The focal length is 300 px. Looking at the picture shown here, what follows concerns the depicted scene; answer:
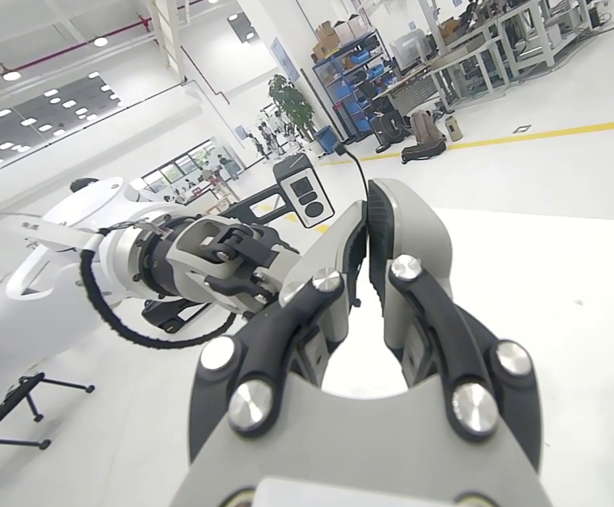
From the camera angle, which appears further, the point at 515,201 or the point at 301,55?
the point at 301,55

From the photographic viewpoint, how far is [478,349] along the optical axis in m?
0.066

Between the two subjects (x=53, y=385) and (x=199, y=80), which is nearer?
(x=53, y=385)

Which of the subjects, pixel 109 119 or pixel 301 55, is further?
pixel 109 119

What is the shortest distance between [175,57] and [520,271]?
8190 mm

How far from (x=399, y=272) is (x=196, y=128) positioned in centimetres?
796.1

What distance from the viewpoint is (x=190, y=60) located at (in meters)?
6.587

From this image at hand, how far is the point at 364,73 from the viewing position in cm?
412.1

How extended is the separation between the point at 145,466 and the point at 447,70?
466.6cm

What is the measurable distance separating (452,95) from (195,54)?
5.885m

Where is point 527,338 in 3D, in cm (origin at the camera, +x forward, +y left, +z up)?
(37.5, -30.2, -11.7)

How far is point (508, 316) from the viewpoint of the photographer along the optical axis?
41.2cm

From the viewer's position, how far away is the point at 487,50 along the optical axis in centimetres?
291.0

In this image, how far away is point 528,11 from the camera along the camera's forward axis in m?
2.385

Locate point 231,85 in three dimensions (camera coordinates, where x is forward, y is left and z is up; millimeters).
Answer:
(6712, 1729, 3949)

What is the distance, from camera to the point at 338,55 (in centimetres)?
406.0

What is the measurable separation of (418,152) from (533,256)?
8.956ft

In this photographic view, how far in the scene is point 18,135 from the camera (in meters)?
6.349

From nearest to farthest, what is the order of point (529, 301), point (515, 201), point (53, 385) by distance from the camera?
point (529, 301), point (515, 201), point (53, 385)

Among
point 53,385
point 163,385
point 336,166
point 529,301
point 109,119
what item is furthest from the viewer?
point 109,119

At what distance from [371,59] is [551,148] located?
3345mm

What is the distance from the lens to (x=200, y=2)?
606.7cm

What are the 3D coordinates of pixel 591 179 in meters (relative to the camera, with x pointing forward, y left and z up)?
(1.296, -1.562, 0.390)
